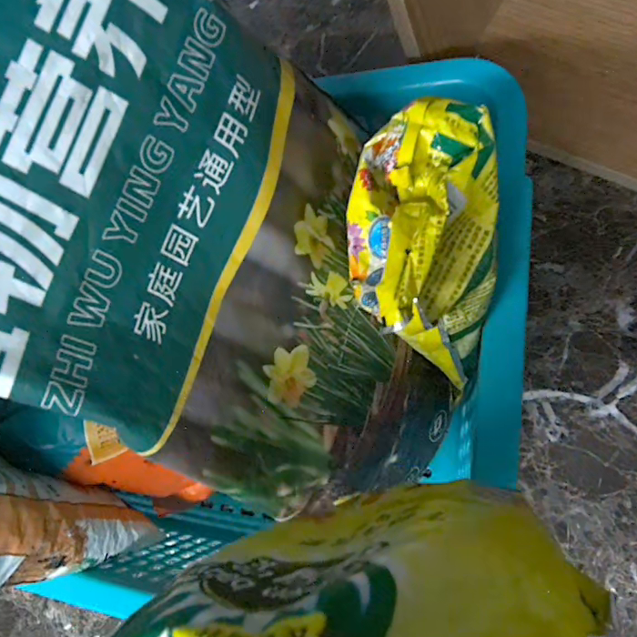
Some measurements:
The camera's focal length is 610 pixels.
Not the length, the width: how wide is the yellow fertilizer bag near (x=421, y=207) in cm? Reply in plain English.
Edge to edge, the yellow fertilizer bag near (x=421, y=207) spans 5.4 cm.
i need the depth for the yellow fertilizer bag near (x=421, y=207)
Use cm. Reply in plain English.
The camera sees the yellow fertilizer bag near (x=421, y=207) at a depth of 21.3 cm.
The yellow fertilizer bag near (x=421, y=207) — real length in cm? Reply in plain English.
The longest measurement of the yellow fertilizer bag near (x=421, y=207) is around 9.3 cm.
